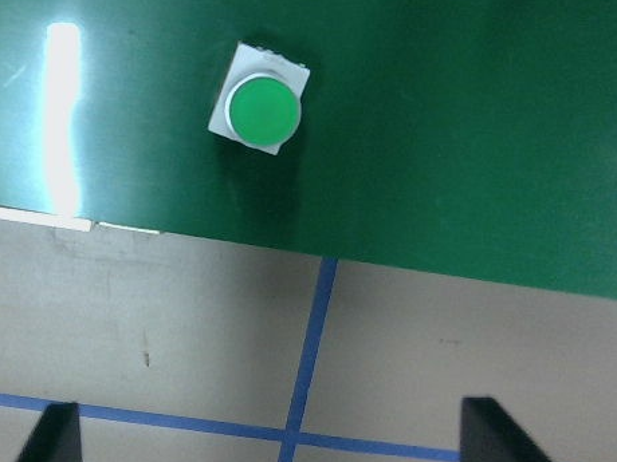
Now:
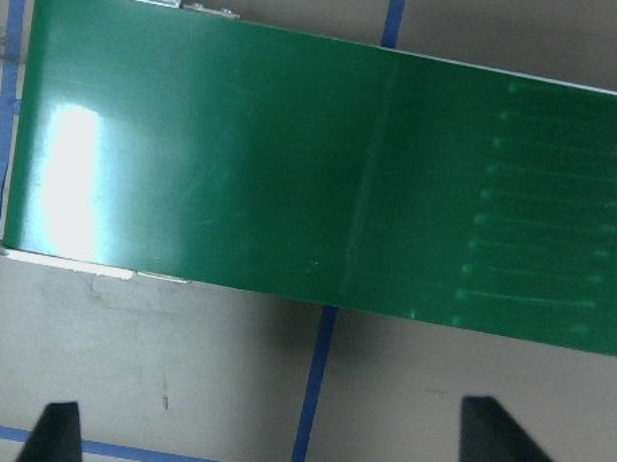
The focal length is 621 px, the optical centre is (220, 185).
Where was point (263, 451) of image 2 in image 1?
[256, 409]
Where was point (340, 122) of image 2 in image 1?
[345, 31]
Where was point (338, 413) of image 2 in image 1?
[340, 366]
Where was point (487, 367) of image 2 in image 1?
[510, 314]
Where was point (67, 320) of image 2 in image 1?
[29, 273]
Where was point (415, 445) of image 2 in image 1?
[425, 398]
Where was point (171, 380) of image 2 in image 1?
[151, 336]
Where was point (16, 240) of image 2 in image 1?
out of view
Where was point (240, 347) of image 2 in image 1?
[229, 298]
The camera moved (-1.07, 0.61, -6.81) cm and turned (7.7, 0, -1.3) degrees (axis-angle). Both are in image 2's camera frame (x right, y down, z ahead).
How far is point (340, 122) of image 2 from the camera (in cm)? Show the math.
Same point in image 1: (345, 31)
Lens distortion: small
Without the rotation = (345, 31) rotated by (-7.7, 0, 1.3) degrees = (345, 120)
Disparity in x = 345 - 340 = 5 px, too small to triangulate
Estimated depth ≈ 34.7 cm
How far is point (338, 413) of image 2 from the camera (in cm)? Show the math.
Same point in image 1: (340, 366)
Lens distortion: small
Without the rotation = (340, 366) rotated by (-7.7, 0, 1.3) degrees = (341, 464)
Disparity in y = 464 - 413 = 51 px
Pixels from centre = 464 - 185 = 279 px
Depth = (focal length * move down - pixels from centre * move ahead) / disparity = (621 * 0.61 - 279 * (-6.81)) / 51 = (378.81 - (-1899.99)) / 51 = 2278.8 / 51 = 44.7 cm
